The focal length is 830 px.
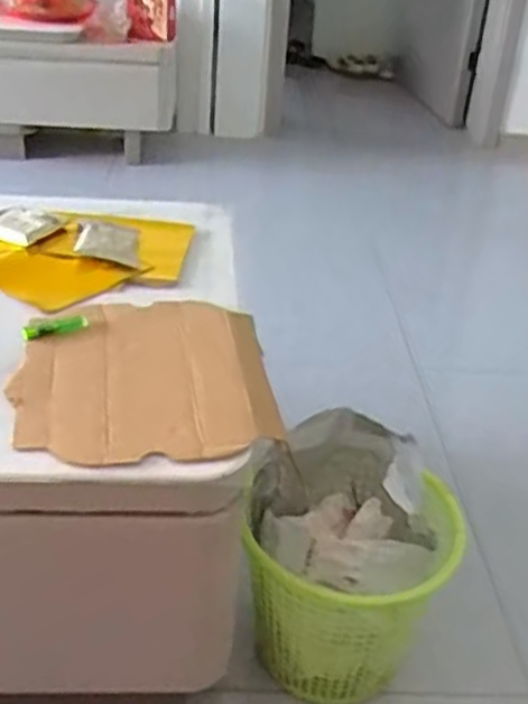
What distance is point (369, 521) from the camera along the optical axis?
43.96 inches

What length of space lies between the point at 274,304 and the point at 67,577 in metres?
1.275

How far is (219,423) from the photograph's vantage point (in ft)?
2.921

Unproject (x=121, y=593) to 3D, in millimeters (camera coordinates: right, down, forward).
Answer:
(-155, 263, 920)

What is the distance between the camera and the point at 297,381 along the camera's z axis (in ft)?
5.814

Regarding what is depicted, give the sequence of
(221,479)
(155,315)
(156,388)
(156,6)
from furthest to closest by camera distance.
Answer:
1. (156,6)
2. (155,315)
3. (156,388)
4. (221,479)

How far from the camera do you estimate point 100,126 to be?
2523mm

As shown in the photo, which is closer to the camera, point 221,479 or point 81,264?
point 221,479

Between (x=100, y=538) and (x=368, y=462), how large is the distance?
0.467 metres

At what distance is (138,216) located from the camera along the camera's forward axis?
129.4 cm

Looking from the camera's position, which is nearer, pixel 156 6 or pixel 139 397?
pixel 139 397

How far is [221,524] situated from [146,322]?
0.989 ft

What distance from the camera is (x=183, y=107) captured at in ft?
8.614

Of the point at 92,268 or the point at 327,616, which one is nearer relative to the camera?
the point at 327,616

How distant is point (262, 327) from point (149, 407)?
103.9 centimetres

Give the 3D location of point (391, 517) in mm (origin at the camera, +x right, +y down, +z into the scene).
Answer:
(168, 218, 1115)

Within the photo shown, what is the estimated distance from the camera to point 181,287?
114.5cm

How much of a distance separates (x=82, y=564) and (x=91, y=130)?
74.98 inches

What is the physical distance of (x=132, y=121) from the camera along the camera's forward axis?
8.239ft

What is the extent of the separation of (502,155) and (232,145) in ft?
2.978

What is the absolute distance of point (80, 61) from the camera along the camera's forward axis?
7.651 ft

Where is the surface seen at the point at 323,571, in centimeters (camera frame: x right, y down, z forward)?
(7.4, 27.5, 106.3)

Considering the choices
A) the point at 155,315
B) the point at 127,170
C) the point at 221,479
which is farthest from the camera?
the point at 127,170
